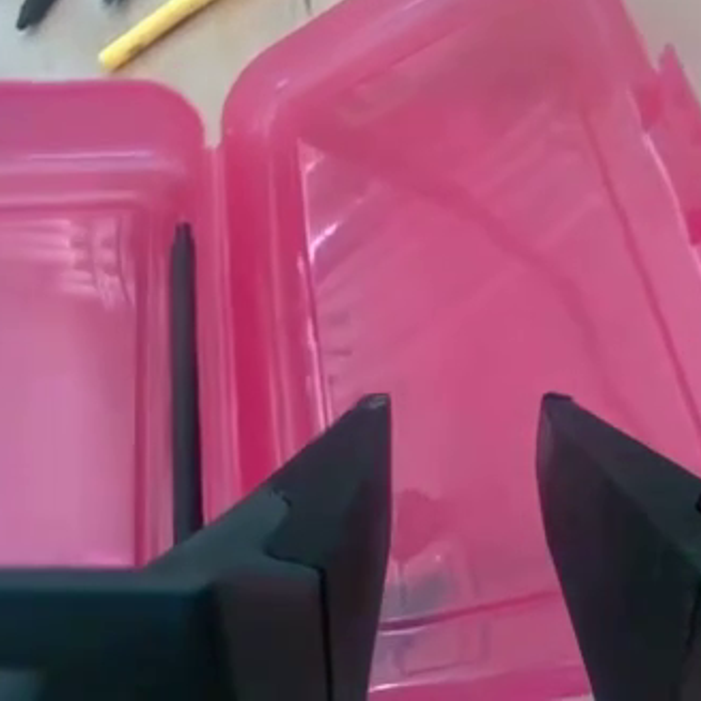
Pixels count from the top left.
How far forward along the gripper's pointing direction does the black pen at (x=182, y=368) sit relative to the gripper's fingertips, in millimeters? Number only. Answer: 115
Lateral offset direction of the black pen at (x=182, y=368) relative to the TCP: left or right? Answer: left
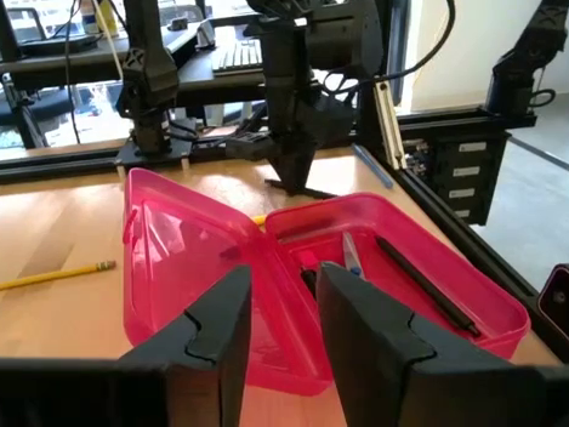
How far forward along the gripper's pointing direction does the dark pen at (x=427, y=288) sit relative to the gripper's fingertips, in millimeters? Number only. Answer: 204
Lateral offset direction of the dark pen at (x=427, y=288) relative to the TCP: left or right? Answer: right
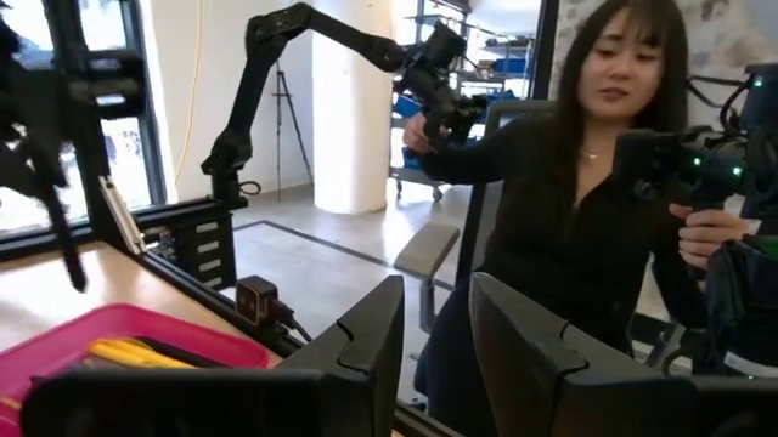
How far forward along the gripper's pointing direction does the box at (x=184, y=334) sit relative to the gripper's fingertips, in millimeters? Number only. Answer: 249
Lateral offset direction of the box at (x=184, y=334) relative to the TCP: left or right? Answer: left
